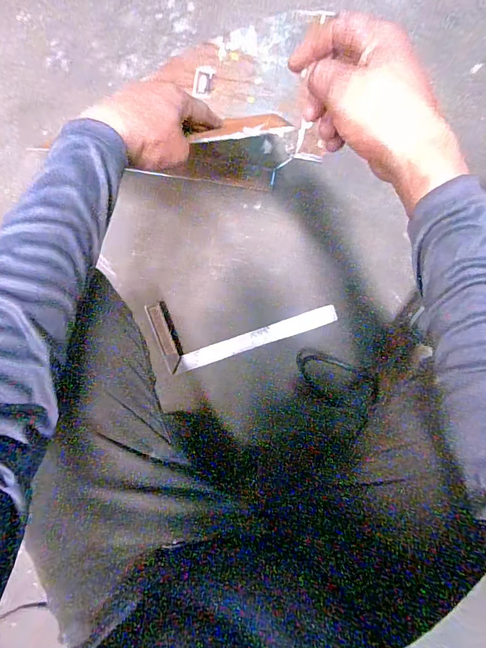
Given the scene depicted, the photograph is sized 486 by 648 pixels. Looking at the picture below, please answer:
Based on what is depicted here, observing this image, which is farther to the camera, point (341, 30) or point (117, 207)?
point (117, 207)

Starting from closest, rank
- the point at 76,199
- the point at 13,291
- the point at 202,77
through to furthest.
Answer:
the point at 13,291 < the point at 76,199 < the point at 202,77

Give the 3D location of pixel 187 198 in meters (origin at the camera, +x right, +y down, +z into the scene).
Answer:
(-0.093, -0.209, 0.624)

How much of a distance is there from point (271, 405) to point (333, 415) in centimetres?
10.1

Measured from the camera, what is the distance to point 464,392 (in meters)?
0.272

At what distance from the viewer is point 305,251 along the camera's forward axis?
645mm

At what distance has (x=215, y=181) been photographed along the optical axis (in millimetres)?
614

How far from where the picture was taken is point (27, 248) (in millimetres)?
255

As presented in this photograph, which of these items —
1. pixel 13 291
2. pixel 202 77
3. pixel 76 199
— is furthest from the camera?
pixel 202 77

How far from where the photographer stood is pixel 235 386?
2.108 ft

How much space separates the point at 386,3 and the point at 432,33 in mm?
85

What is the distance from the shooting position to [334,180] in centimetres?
59.9

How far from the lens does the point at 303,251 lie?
64.6 centimetres

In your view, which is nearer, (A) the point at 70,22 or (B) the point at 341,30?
(B) the point at 341,30

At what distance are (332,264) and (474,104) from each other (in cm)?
32.5

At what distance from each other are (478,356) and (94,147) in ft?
1.054

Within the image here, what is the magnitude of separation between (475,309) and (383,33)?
20.0 cm

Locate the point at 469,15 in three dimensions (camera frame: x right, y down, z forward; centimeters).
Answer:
(34.8, -47.5, 60.0)

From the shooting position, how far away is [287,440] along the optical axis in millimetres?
566

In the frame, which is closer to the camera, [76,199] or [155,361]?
[76,199]

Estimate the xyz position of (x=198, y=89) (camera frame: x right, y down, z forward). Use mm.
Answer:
(-72, -369, 595)

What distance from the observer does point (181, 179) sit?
0.606 meters
